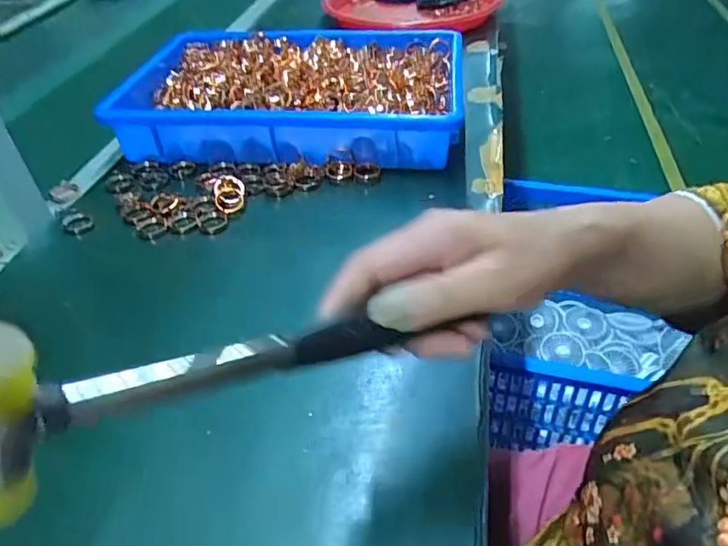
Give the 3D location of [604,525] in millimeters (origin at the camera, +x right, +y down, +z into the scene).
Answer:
(101, 106, 232)

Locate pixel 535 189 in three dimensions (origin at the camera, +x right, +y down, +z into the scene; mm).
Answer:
(329, -161, 1060)

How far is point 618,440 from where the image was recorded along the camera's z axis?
0.247 m

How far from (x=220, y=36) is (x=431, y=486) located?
565 millimetres

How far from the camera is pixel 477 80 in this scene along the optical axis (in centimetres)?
79.5

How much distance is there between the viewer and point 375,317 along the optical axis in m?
0.240

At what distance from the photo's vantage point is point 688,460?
209mm

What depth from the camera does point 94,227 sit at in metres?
0.493

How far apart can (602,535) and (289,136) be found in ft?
1.367

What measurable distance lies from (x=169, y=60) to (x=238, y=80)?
10.2cm

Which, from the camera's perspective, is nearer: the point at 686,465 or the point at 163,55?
the point at 686,465

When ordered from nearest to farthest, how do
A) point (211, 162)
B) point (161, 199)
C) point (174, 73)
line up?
point (161, 199)
point (211, 162)
point (174, 73)

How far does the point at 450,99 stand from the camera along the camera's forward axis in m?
0.605

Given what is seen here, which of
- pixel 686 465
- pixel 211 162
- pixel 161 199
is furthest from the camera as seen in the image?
pixel 211 162

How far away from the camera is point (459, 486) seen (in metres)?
0.321

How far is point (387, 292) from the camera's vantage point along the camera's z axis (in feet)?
0.794

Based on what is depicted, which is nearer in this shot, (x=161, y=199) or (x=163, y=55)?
(x=161, y=199)

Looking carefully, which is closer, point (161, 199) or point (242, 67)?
point (161, 199)

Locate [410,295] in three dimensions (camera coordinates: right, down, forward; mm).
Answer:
(21, 10, 243)

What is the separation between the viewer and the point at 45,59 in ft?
3.487

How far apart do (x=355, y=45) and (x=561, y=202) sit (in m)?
0.640

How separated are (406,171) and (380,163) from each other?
2.8 cm

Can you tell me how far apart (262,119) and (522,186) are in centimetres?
66.9
